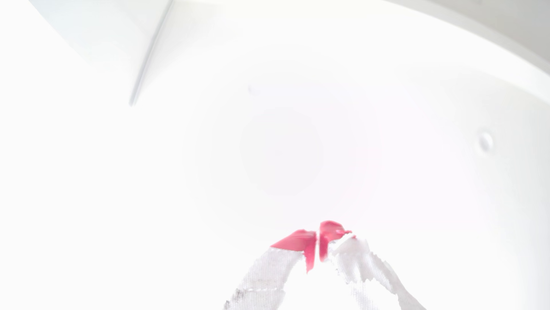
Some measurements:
> At what distance from the camera does the spot at (247, 93) appear in centimetres? Round it.
Approximately 21 centimetres
> Camera-to-spot at (428, 107) range in centimetres? Round it.
Approximately 22 centimetres
> How far is it from the spot at (378, 171) over to the spot at (247, 93) in centimetres? Round it.
Approximately 9 centimetres
